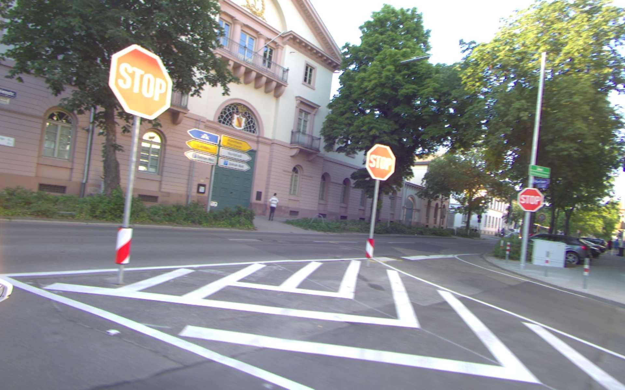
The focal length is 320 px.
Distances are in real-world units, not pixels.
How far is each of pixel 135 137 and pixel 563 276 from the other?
20.1 m

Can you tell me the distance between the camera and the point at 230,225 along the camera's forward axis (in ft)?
48.6

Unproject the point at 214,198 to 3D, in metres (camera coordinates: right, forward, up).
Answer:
(-6.61, 21.25, 0.31)

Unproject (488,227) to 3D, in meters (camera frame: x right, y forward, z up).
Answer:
(35.58, 65.37, -4.54)

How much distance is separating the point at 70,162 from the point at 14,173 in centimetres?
212

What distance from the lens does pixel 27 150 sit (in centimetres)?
1436

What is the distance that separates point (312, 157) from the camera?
25865 mm

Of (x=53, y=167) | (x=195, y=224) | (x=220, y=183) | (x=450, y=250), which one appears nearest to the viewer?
(x=195, y=224)

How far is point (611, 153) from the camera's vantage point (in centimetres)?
2475

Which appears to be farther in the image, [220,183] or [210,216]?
[220,183]

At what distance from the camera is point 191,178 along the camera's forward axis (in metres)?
19.2

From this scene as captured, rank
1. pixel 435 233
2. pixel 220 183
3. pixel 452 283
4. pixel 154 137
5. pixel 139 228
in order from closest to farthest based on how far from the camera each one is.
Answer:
pixel 452 283 → pixel 139 228 → pixel 154 137 → pixel 220 183 → pixel 435 233

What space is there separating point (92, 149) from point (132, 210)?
660 cm

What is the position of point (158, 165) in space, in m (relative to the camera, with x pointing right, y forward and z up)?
(-8.85, 18.24, 2.11)

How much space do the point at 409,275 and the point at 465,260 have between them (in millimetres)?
7455

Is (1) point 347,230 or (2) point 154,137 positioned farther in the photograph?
(1) point 347,230

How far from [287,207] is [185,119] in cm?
964

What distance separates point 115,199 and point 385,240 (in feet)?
45.1

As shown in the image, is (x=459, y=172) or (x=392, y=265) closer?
(x=392, y=265)

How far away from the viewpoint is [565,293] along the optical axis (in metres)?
8.89

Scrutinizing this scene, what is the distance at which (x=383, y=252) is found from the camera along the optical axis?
42.1 feet

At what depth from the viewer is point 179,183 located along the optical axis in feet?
61.7

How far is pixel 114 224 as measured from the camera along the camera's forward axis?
1093cm
